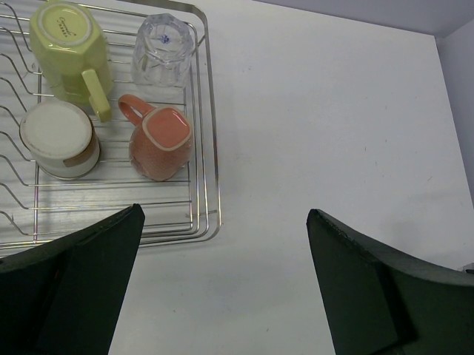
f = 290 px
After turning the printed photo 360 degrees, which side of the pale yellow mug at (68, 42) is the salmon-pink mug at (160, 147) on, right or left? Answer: Right
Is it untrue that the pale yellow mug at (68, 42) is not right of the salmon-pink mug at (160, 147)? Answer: No
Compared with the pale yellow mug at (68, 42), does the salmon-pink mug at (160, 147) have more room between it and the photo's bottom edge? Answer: No
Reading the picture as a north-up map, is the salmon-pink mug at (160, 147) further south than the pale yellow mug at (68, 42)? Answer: Yes
